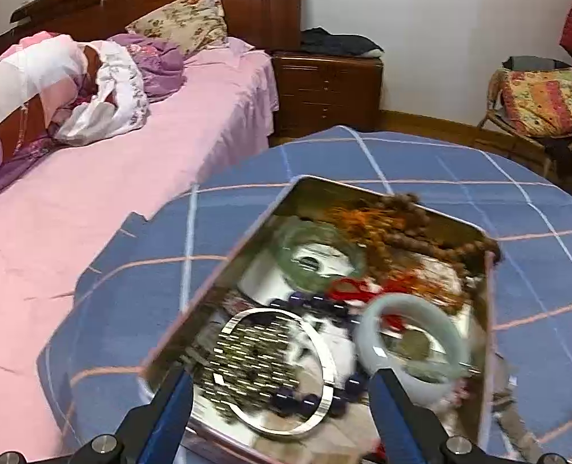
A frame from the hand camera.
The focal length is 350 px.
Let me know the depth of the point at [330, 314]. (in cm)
about 21.1 centimetres

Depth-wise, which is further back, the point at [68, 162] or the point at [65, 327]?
the point at [68, 162]

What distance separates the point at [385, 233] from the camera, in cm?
about 23.5 centimetres

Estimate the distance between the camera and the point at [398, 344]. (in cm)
about 20.1 centimetres

